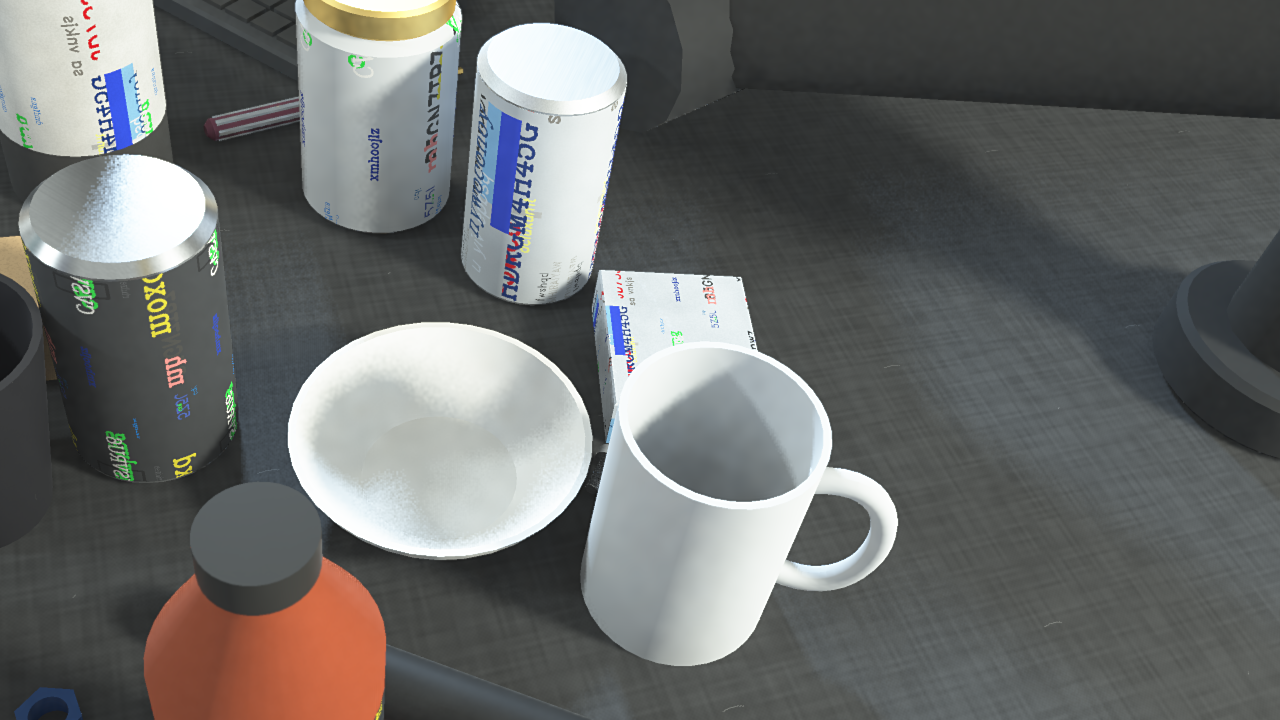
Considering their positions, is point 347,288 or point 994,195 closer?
point 347,288

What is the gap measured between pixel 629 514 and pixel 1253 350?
14.29 inches

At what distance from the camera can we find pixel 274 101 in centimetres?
69.4

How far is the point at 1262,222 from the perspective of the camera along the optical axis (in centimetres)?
77.1

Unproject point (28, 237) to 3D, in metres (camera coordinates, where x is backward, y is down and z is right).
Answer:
(-0.431, -0.042, -0.209)

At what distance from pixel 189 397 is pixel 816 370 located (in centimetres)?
29.4

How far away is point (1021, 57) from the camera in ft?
1.776

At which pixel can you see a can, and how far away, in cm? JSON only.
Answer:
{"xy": [539, 161], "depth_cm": 54.9}

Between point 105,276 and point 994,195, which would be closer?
point 105,276

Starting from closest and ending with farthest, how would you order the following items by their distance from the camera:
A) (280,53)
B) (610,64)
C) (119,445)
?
(119,445) < (610,64) < (280,53)

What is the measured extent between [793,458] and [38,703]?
282 millimetres

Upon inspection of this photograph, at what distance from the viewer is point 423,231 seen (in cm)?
64.2

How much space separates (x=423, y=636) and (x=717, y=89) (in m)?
0.289

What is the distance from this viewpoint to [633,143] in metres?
0.721

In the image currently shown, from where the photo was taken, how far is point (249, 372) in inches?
22.10

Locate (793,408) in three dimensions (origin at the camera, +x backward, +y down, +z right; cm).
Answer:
(-47.3, 1.8, 5.8)

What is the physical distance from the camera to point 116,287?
43.0 centimetres

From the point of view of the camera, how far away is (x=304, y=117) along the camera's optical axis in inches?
23.55
